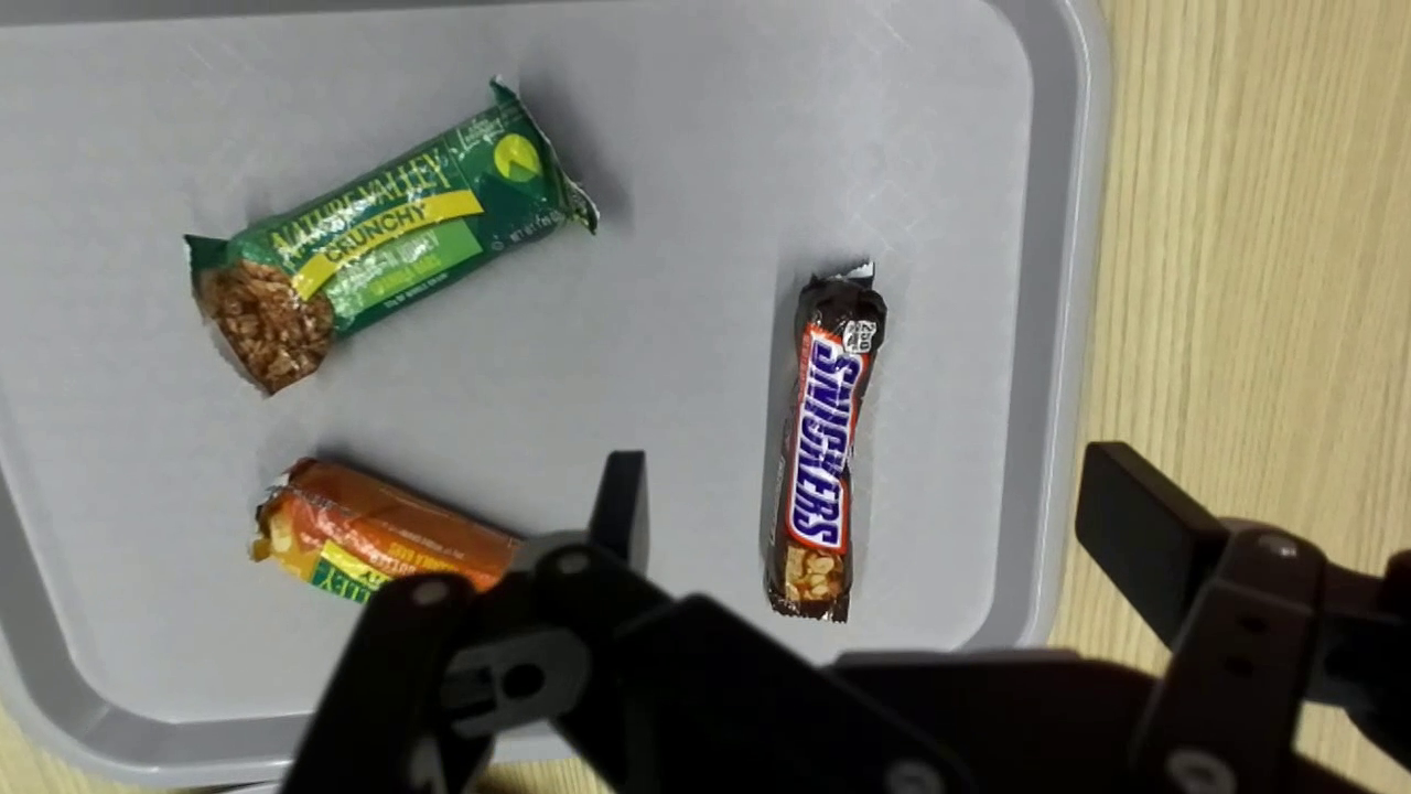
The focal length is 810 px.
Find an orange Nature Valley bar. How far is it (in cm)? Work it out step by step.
Position in the image: (355, 533)
Edges: (358, 601), (404, 490)
Apparent size = sqrt((404 - 358)^2 + (601 - 490)^2) = 120 px
True size: about 4.2 cm
Depth = focal length * true size / apparent size = 810 * 4.2 / 120 = 28.4 cm
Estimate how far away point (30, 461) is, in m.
0.296
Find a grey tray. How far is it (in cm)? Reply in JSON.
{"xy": [796, 136], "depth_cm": 27.5}
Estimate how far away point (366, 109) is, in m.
0.262
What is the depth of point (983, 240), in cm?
29.2
